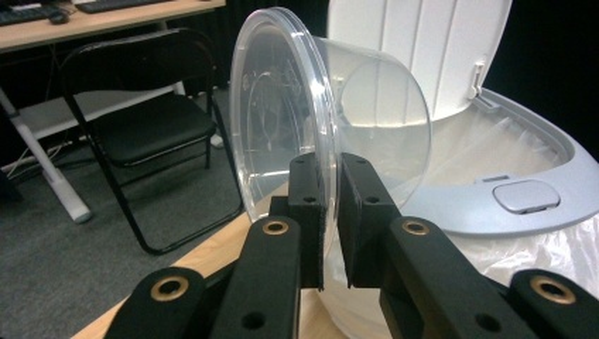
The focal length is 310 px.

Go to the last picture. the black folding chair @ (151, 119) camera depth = 1.13 m
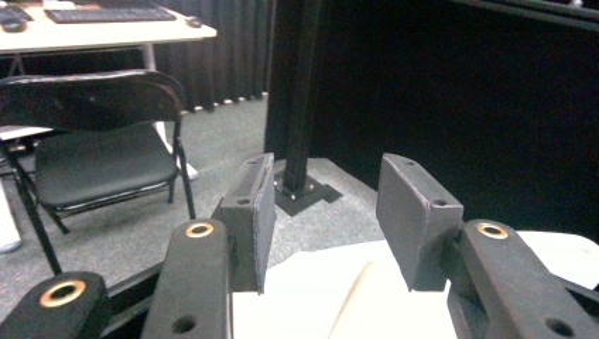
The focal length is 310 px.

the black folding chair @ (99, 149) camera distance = 1.00 m
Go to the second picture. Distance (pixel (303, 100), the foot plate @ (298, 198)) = 0.53 m
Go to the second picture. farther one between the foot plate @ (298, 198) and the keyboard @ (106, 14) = the foot plate
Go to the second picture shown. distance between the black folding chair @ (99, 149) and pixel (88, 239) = 0.46 m
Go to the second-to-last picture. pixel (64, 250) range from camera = 1.21 m
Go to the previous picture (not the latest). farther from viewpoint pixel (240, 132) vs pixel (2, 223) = pixel (2, 223)
